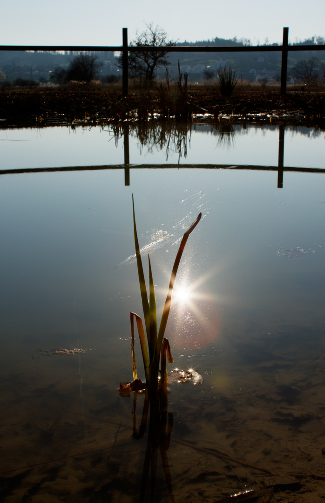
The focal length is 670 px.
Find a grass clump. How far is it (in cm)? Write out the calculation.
Pixel: (151, 318)
Opposite edges: (132, 196), (149, 390)
Apparent span = √((149 - 132)² + (390 - 196)²) = 195 px
Real span ≈ 50.5 cm
Depth = focal length · real span / apparent span = 670 · 50.5 / 195 = 173.5 cm
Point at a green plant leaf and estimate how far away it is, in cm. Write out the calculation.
Pixel: (169, 293)
Opposite edges: (153, 371), (199, 213)
Apparent span = √((199 - 153)² + (371 - 213)²) = 165 px
Real span ≈ 42.5 cm
Depth = focal length · real span / apparent span = 670 · 42.5 / 165 = 172.6 cm
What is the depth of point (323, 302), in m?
2.092
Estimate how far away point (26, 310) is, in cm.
205.6
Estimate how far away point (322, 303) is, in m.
2.086
